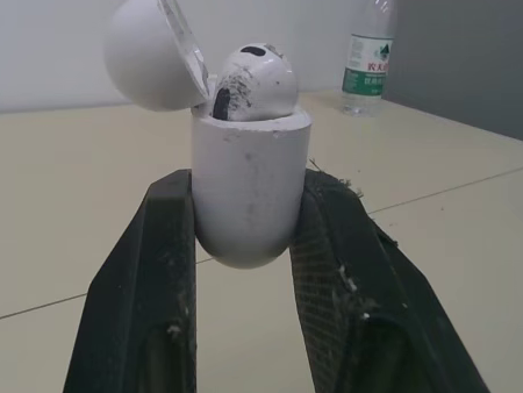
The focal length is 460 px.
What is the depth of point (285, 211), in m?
0.079
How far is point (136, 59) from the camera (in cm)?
6.9
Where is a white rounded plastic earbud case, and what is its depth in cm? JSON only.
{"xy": [251, 140], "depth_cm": 7.3}
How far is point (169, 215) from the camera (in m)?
0.073
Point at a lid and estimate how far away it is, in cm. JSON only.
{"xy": [155, 66], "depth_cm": 6.9}
